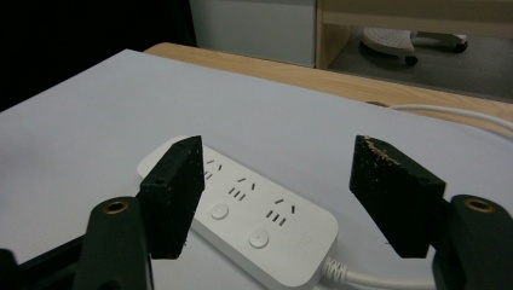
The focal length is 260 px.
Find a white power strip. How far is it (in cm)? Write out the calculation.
Location: (272, 232)
Edges: (235, 261), (276, 184)
Size in the image = √((276 - 235)² + (261 - 184)²) = 87 px
Real size ≈ 7.1 cm
Distance from the camera = focal length · real size / size in the image = 260 · 7.1 / 87 = 21.2 cm
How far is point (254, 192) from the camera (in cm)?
22.9
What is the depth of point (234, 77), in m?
0.458
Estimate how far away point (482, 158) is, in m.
0.265
